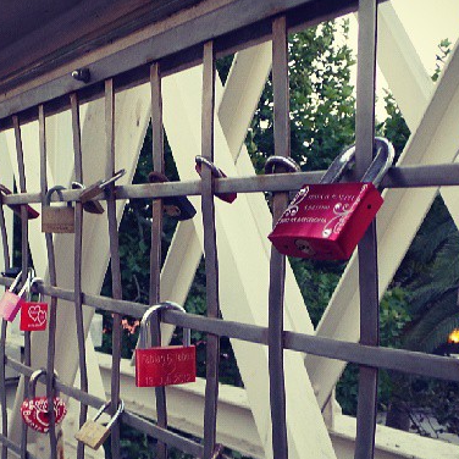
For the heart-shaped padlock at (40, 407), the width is 40 mm.
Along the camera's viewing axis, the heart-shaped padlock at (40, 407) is 785 mm out.
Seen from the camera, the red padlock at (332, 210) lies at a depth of 468 mm.
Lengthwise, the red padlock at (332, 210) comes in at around 78 mm.
